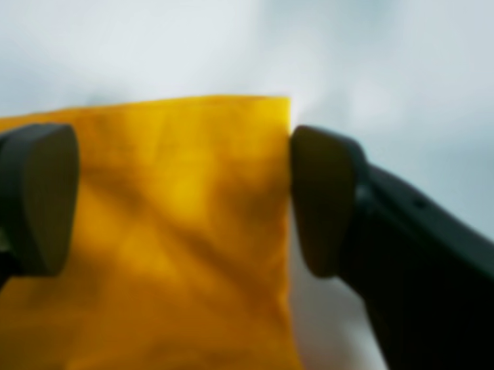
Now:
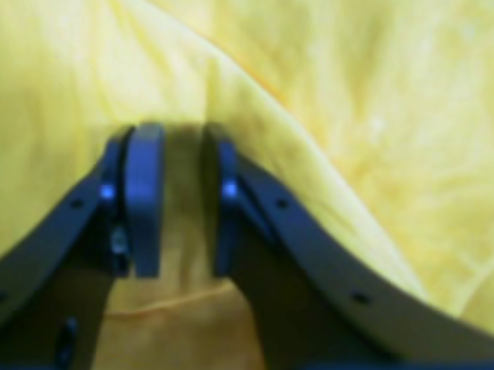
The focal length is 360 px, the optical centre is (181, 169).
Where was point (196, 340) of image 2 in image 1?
out of view
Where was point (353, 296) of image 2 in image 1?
on the gripper
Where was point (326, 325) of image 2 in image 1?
on the gripper
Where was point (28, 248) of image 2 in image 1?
on the gripper
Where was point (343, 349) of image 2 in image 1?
on the gripper
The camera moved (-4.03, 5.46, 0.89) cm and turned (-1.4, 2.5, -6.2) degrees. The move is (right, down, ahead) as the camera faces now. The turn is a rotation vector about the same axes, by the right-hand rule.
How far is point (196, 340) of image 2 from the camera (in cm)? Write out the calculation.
Match in image 1: out of view, so can't triangulate
Depth by eye ≈ 15.2 cm
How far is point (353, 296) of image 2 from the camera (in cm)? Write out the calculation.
Match in image 1: it moves with the camera, so can't triangulate
Depth by eye ≈ 7.6 cm
